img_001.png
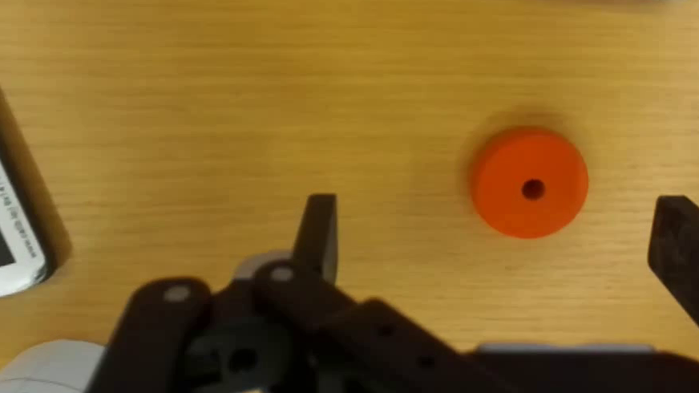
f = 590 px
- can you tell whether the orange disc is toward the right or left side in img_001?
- right
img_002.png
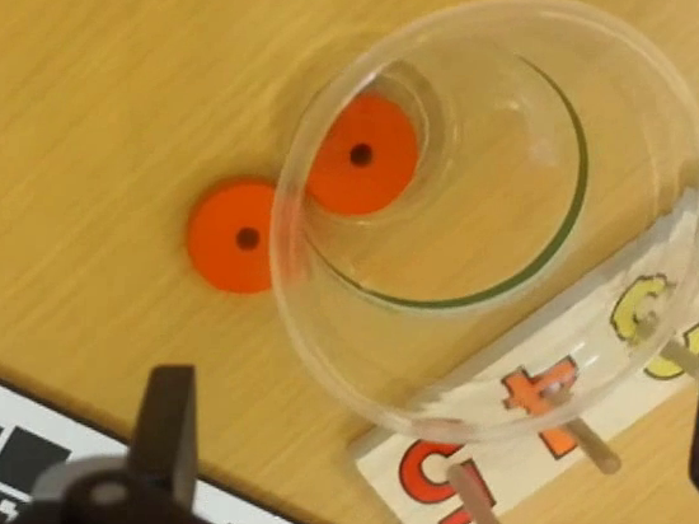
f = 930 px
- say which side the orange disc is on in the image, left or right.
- left
